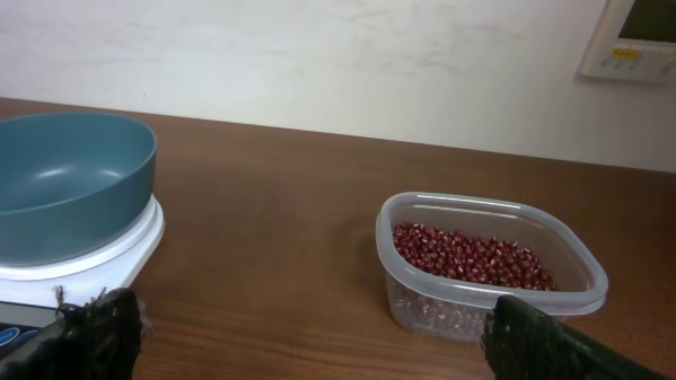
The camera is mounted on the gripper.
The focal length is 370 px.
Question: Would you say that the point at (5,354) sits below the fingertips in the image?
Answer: yes

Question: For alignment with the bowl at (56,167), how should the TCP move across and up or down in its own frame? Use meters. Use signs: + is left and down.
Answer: (0.257, 0.068)

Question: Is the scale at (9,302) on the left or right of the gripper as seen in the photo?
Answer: left

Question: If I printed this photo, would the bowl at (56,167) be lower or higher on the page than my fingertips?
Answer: higher

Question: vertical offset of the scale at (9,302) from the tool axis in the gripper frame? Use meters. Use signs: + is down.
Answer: 0.119

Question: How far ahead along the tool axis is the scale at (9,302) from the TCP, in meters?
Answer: 0.125

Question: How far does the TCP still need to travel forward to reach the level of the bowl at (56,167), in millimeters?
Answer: 253

